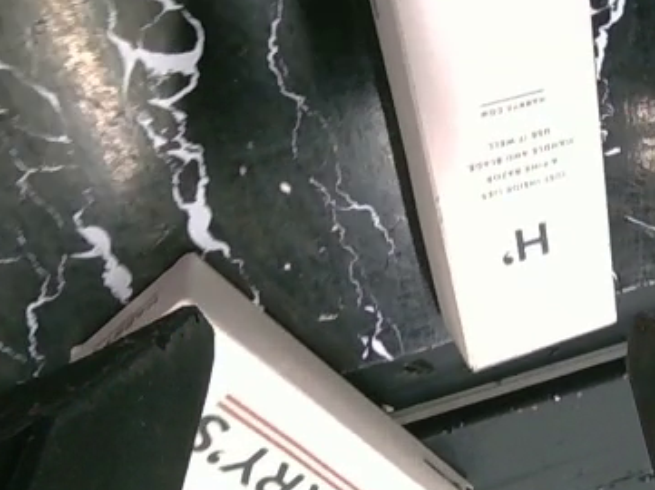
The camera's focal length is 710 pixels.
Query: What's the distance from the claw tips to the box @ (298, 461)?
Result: roughly 12.4 cm
